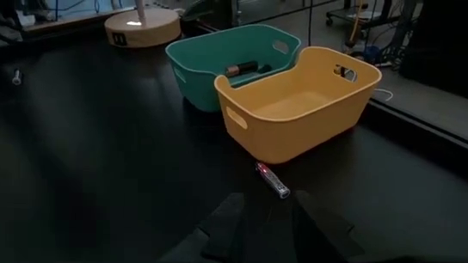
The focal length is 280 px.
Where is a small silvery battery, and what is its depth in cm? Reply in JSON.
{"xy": [272, 180], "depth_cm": 24.3}
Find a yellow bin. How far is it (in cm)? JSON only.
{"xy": [298, 101], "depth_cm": 34.8}
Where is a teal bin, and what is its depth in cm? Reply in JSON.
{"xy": [217, 60], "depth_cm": 39.8}
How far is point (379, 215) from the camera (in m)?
0.224
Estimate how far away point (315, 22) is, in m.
3.032
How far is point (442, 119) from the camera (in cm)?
169.8
